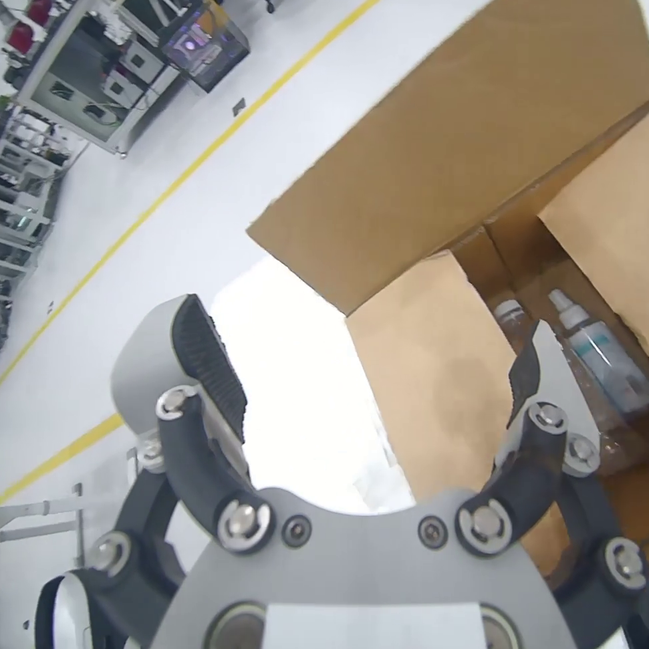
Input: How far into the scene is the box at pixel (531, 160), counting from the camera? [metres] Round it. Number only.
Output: 0.26
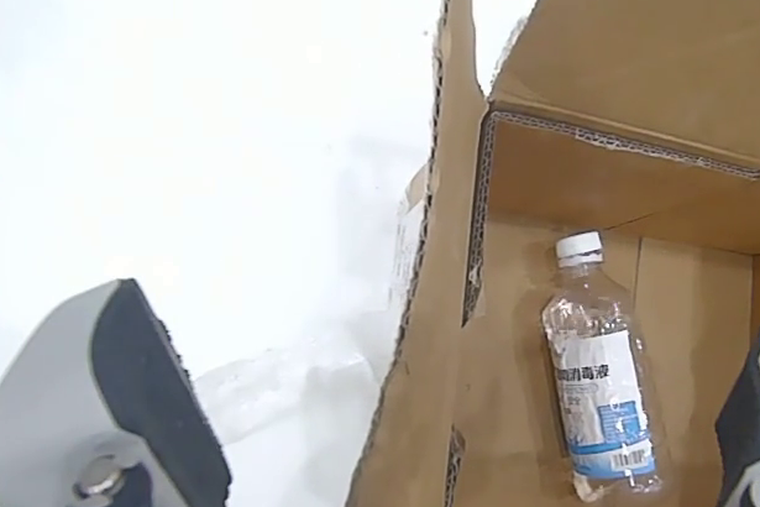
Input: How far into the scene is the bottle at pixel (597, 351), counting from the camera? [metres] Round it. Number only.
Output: 0.38
